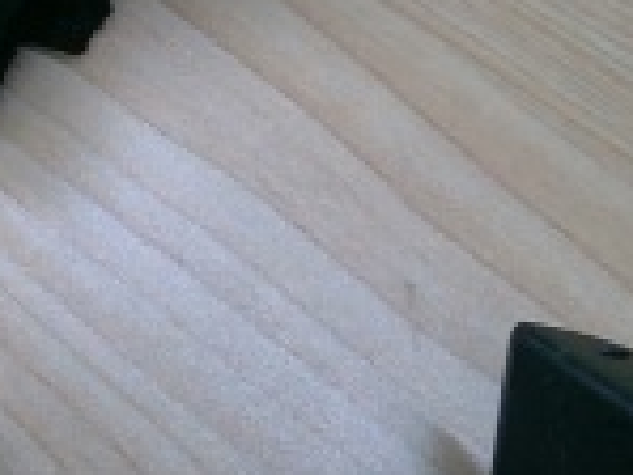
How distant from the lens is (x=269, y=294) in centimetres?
11.9

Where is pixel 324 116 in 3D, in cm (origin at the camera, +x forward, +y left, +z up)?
(13.7, -0.1, 1.7)

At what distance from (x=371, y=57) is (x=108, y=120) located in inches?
1.62

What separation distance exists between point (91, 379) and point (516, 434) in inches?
1.90

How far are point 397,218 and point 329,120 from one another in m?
0.018

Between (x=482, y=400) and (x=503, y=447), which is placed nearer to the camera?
(x=503, y=447)

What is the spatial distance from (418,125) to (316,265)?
29mm

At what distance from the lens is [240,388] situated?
11.1cm

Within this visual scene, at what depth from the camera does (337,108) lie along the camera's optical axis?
13.9 centimetres

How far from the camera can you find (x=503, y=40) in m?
0.151

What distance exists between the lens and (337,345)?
117 millimetres

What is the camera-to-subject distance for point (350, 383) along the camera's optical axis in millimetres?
114

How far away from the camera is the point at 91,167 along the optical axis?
0.125 m

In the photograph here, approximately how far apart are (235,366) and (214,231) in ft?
0.065

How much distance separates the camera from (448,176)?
135 millimetres

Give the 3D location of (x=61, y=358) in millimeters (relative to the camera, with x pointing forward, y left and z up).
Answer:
(109, 31, -15)

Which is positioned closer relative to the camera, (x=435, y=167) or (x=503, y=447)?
(x=503, y=447)

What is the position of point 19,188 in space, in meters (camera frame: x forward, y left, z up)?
(0.121, 0.040, 0.007)

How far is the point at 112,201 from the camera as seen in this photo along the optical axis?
12.3 cm

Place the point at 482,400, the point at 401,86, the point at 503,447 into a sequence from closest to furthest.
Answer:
the point at 503,447
the point at 482,400
the point at 401,86

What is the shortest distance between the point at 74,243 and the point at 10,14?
0.037 meters

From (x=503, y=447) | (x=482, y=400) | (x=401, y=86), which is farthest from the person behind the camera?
(x=401, y=86)
